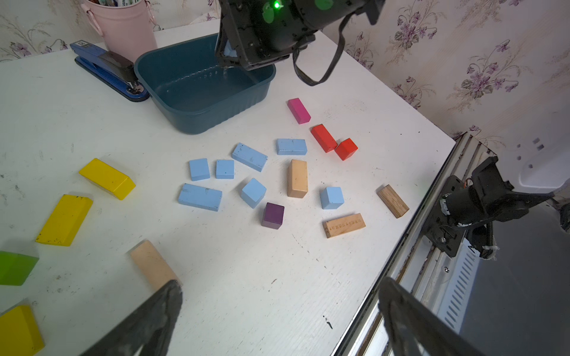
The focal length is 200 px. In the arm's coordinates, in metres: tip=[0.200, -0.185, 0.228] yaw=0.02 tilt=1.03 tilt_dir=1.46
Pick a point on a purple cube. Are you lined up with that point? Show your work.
Purple cube: pixel (272, 221)
Where the gripper would land, going straight down: (248, 299)
Error right in the image ≈ 0.026 m
Error up in the image ≈ 0.097 m
Image right, in the arm's axes = (cos(yaw), sin(yaw)) = (cos(0.02), sin(0.02)) = (1.000, 0.020)
Image up, in the arm's axes = (-sin(yaw), cos(yaw)) = (-0.020, 1.000)
Move = error right × image right + error up × image up = 0.026 × (1.000, 0.020) + 0.097 × (-0.020, 1.000) = (0.024, 0.098) m
Target = tip + move = (0.200, -0.185) + (0.024, 0.098) = (0.224, -0.087) m
Length of the move = √(0.024² + 0.098²) = 0.101 m
Lined up (within 0.02 m)? 0.101 ≥ 0.02, so no
